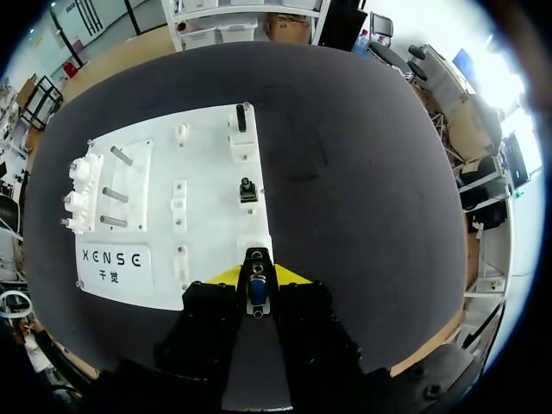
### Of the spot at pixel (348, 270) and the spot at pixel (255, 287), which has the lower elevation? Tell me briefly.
The one that's lower is the spot at pixel (348, 270).

